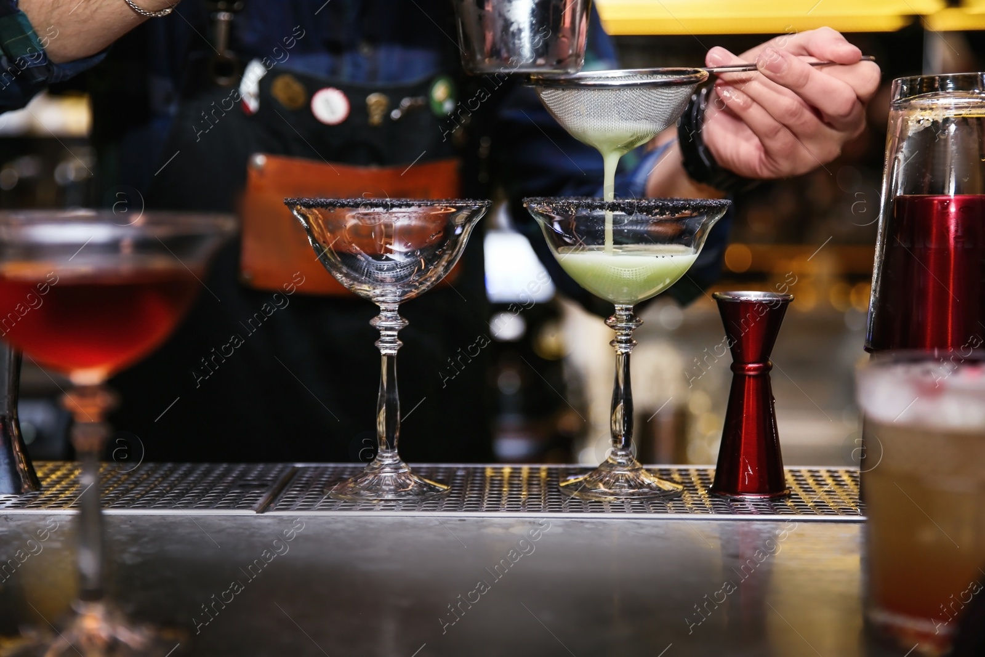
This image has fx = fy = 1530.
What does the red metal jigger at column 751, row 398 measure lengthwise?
~11.1 cm
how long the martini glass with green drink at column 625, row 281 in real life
~16.4 cm
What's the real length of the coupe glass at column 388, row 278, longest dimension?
~16.2 cm
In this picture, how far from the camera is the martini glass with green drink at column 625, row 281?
~84.7 cm
